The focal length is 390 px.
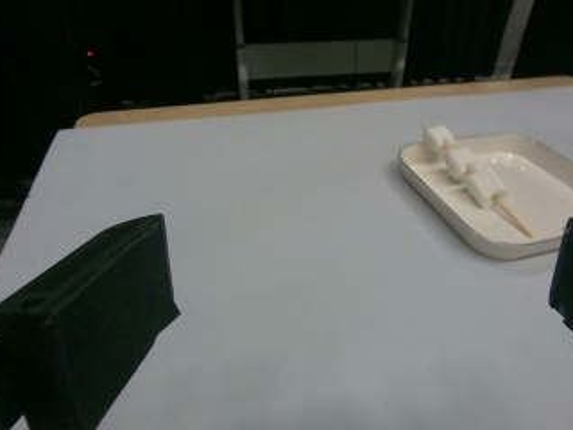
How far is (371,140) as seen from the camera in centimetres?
39.9

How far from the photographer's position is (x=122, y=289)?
0.076 meters

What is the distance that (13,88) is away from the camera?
122.9 centimetres

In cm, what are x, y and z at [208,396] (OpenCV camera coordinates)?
(-3.6, 8.5, 18.5)

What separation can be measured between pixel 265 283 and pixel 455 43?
220.2 centimetres

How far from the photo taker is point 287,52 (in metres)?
1.750

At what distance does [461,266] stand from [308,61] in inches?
67.51

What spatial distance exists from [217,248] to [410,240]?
0.135 metres

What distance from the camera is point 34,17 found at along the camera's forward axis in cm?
118.6

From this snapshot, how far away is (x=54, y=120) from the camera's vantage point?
1328 mm

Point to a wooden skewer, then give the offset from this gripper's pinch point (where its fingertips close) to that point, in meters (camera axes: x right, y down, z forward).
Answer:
(468,176), offset (0.131, -0.040, 0.199)

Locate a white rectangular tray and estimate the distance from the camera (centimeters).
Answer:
(572, 183), 31.5 centimeters

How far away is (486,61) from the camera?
2.086 meters

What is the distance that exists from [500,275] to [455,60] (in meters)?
2.166

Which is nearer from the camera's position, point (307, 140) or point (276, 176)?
point (276, 176)

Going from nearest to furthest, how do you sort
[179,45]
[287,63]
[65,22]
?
[65,22], [179,45], [287,63]

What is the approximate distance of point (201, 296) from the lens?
235 millimetres

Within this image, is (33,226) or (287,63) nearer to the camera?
(33,226)

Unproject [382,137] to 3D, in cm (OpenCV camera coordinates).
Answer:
(10.2, -8.3, 40.7)
